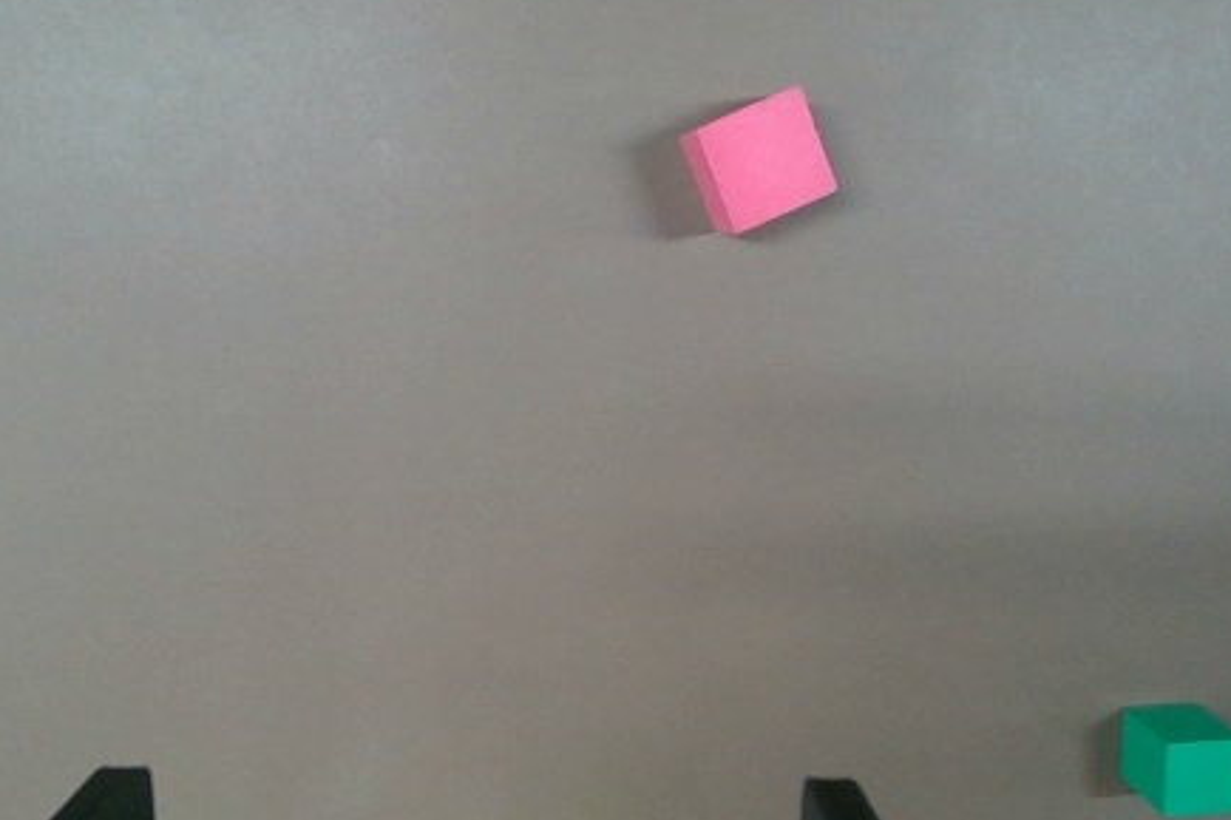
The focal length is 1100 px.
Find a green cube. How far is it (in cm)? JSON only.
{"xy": [1178, 753], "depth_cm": 65.3}
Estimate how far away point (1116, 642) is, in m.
0.695
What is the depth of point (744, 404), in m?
0.663
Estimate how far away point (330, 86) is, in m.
0.625
